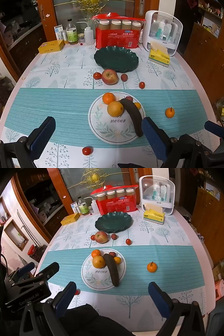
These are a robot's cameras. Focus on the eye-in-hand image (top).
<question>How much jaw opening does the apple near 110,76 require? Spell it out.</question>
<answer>Seven centimetres.</answer>
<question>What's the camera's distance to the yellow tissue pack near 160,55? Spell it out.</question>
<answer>Fifty centimetres.</answer>
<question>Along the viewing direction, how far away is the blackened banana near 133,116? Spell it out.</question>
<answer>Thirty centimetres.</answer>
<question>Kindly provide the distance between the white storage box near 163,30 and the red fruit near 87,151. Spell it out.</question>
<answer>Eighty centimetres.</answer>
